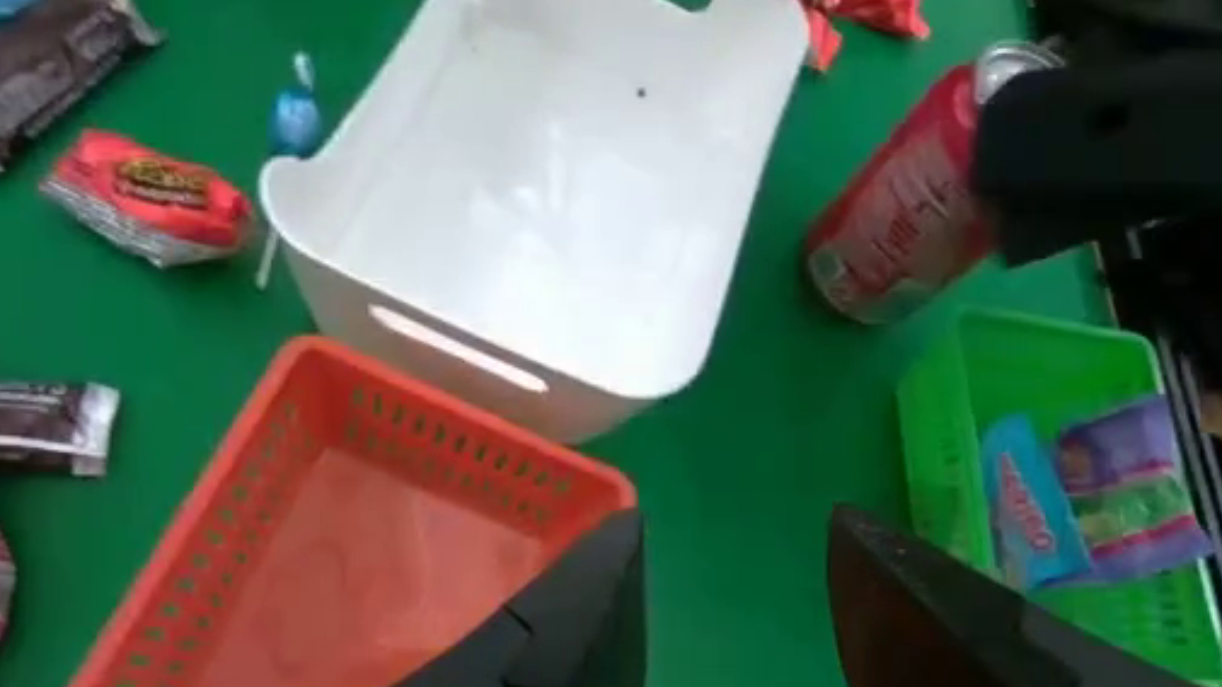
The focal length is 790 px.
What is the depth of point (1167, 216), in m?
0.16
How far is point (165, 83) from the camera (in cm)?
29.8
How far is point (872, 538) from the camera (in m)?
0.09
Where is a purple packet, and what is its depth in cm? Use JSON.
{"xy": [1085, 494], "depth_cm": 34.4}
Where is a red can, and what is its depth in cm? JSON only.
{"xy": [901, 206], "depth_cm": 30.3}
